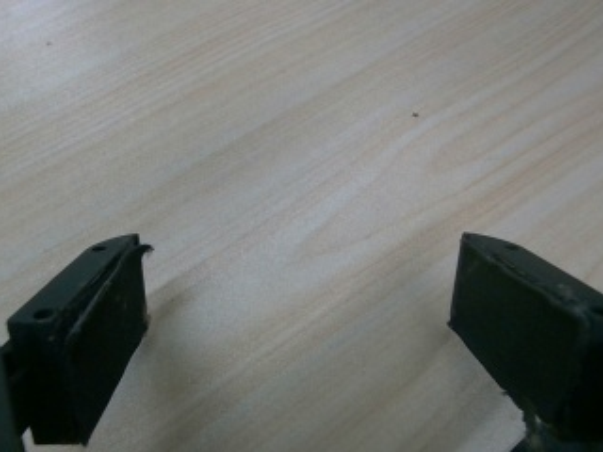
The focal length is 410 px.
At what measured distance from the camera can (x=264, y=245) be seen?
0.116m

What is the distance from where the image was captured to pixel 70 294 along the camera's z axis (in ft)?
0.208

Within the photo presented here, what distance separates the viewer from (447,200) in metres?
0.128

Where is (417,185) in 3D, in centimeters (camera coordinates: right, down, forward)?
(3.5, -1.2, 12.9)

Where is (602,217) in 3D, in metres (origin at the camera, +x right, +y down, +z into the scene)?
(0.089, -0.003, 0.129)

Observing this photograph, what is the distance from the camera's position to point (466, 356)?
0.109 m

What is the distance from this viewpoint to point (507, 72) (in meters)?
0.151

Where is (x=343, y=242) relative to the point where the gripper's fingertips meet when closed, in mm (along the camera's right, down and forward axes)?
(11, -2, 6)

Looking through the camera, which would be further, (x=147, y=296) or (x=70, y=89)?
(x=70, y=89)

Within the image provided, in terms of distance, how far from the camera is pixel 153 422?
0.095 metres

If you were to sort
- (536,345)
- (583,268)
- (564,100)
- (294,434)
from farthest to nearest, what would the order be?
(564,100), (583,268), (294,434), (536,345)

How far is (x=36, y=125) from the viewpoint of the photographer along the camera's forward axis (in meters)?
0.127

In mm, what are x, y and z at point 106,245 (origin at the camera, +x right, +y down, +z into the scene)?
(-40, 4, 80)

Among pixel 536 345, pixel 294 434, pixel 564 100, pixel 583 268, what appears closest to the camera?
pixel 536 345

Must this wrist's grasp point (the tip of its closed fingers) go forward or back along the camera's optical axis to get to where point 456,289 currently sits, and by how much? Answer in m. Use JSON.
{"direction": "back", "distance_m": 0.021}

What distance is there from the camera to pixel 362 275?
115 millimetres

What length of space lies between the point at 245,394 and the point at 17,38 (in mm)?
150

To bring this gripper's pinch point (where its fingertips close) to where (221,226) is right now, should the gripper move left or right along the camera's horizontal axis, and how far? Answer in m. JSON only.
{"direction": "left", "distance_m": 0.024}

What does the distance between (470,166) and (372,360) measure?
0.069m

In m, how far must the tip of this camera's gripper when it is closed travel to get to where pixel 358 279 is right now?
0.017

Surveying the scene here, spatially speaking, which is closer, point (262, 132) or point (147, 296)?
point (147, 296)

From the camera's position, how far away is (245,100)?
137 mm

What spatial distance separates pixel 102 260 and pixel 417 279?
0.268 feet

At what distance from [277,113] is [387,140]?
37 millimetres

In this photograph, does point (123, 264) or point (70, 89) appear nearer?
point (123, 264)

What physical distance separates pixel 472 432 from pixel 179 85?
0.134 m
